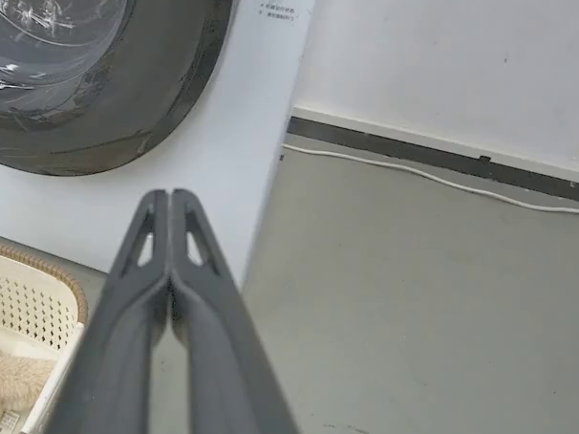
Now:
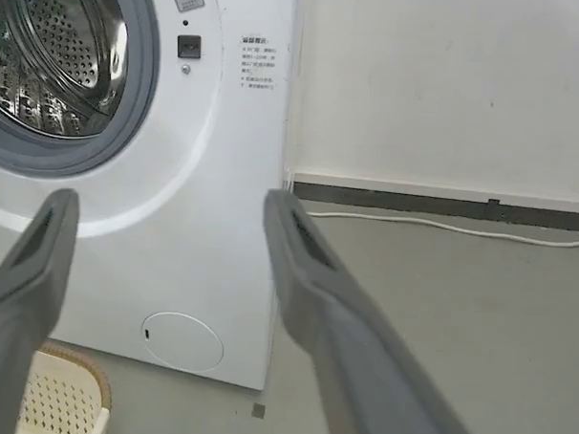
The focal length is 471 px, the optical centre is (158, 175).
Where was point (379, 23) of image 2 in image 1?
out of view
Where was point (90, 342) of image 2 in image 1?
[70, 256]
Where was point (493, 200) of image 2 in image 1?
[485, 157]
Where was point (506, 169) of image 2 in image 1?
[505, 128]
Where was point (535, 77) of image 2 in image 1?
[556, 37]
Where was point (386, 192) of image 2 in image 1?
[381, 137]
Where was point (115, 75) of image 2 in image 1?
out of view
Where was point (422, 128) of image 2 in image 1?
[430, 76]
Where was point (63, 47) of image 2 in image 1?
out of view
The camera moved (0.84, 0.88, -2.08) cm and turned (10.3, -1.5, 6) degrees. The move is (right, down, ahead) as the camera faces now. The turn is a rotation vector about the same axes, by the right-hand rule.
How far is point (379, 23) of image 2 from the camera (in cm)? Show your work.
Match in image 1: out of view, so can't triangulate
Depth ≈ 85.3 cm
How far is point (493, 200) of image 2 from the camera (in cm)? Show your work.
Match in image 1: (485, 157)
Lens distortion: small
With the camera's turn undone = (485, 157) rotated by (-10.3, 1.5, -6) degrees = (505, 207)
Parallax in x = 505 − 493 = 12 px
Pixels from centre = 505 − 158 = 347 px
Depth = (focal length × move right − pixels from centre × move ahead) / parallax = (471 × 0.84 − 347 × (-2.08)) / 12 = (395.64 − (-721.76)) / 12 = 1117.4 / 12 = 93.1 cm
